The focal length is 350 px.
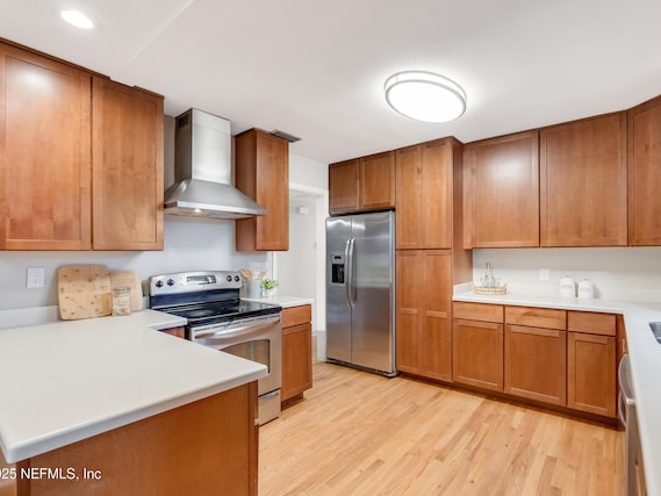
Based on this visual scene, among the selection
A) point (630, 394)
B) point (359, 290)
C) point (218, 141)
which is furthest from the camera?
point (359, 290)

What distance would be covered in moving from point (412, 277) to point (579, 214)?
4.89ft

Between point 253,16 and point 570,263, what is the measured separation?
10.3 ft

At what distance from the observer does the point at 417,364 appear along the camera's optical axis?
3.41 meters

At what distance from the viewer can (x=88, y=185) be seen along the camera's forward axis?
211 centimetres

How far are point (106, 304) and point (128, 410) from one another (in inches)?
61.9

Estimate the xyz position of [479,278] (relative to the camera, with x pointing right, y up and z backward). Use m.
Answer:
(1.54, -0.31, -3.57)

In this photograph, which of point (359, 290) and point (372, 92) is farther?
point (359, 290)

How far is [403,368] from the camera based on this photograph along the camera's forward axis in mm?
3505

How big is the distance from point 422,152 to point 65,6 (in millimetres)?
2736

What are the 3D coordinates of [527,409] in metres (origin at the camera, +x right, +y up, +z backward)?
(1.61, -1.32, -2.80)

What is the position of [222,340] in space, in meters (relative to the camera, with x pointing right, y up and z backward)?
(-0.70, -0.60, -2.32)

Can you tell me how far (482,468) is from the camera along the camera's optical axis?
204 cm

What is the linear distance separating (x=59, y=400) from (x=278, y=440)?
67.3 inches

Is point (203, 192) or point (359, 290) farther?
point (359, 290)

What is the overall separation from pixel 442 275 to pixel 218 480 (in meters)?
2.56

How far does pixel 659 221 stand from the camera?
7.71 feet

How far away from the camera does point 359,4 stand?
1.48 m

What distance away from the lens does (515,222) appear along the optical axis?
3.07 metres

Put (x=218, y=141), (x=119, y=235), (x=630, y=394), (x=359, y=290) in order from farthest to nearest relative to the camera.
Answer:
(x=359, y=290) → (x=218, y=141) → (x=119, y=235) → (x=630, y=394)

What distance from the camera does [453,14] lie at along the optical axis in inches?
60.3

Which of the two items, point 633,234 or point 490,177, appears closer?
point 633,234

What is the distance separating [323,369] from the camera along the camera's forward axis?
3851 millimetres
